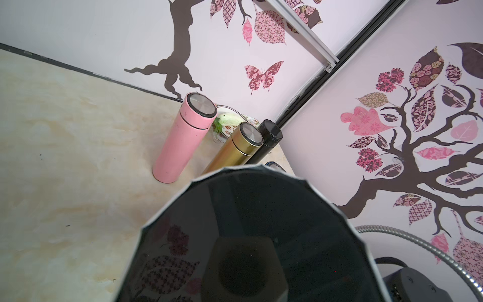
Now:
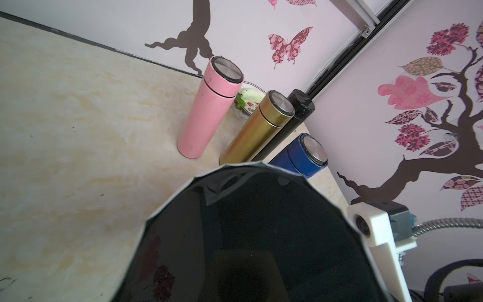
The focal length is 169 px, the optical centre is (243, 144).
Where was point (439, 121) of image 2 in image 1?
[388, 147]
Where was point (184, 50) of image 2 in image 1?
[164, 75]
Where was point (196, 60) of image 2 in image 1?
[176, 85]
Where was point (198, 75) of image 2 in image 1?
[178, 98]
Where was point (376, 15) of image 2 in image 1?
[335, 55]
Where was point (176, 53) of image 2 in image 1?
[156, 78]
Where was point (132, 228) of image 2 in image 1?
[100, 259]
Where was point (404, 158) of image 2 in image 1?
[364, 178]
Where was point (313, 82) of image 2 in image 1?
[287, 107]
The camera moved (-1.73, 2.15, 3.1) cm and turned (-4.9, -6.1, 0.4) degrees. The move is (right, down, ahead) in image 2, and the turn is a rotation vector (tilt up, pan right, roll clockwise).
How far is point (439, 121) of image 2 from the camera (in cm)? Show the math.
In image 1: (388, 147)
Lens distortion: small
Without the rotation = (388, 147) rotated by (4.9, 6.1, -0.4) degrees = (423, 131)
Disparity in x = 423 - 439 = -16 px
Pixels from centre = 423 - 243 = 180 px
Depth = (focal length · move right - pixels from centre · move ahead) / disparity = (169 · (-1.73) - 180 · 3.1) / (-16) = (-292.37 - 558) / (-16) = -850.37 / (-16) = 53.1 cm
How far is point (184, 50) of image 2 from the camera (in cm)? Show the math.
In image 1: (164, 75)
Lens distortion: small, but non-square pixels can throw off triangulation
Depth by eye ≈ 55.5 cm
